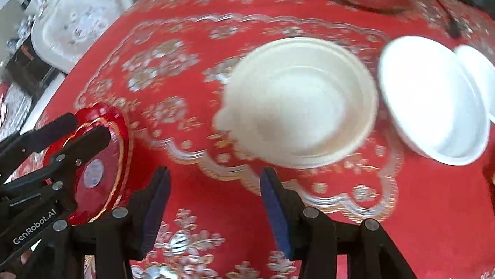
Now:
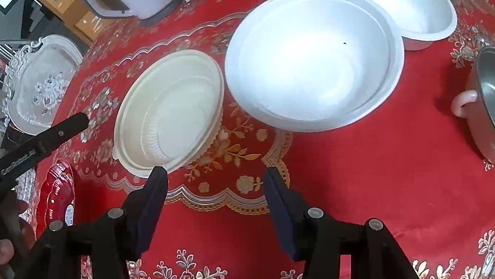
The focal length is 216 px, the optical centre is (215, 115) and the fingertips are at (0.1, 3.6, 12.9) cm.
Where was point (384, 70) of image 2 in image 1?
[472, 138]
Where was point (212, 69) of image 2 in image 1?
[359, 73]
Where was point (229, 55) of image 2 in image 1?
[384, 69]
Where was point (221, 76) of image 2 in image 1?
[372, 85]
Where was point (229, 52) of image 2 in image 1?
[384, 66]
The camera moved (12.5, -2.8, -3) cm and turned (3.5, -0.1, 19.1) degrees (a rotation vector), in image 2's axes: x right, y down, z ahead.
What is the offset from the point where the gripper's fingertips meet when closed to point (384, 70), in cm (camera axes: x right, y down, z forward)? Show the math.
Match in image 1: (472, 138)
Lens distortion: too large to triangulate
Depth by eye ≈ 11.8 cm
Right of the camera ≈ 12.1 cm
Down from the camera ≈ -3.2 cm
Offset = (right, down, depth) - fingertips = (12.1, -3.2, 11.8) - (0.1, 3.6, 12.9) = (12.0, -6.8, -1.1) cm
If I closed now, would that point be between the fingertips? no
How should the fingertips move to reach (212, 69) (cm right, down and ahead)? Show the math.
Match in image 1: (359, 73)
Lens distortion: too large to triangulate
Depth by eye ≈ 19.8 cm
Right of the camera = (x - centre x) * depth / focal length = (212 - 215) * 19.8 / 216 = -0.3 cm
Down from the camera = (y - centre y) * depth / focal length = (69 - 115) * 19.8 / 216 = -4.2 cm
Offset = (right, down, depth) - fingertips = (-0.3, -4.2, 19.8) - (0.1, 3.6, 12.9) = (-0.4, -7.8, 6.9) cm
If I closed now, would that point be between the fingertips? no
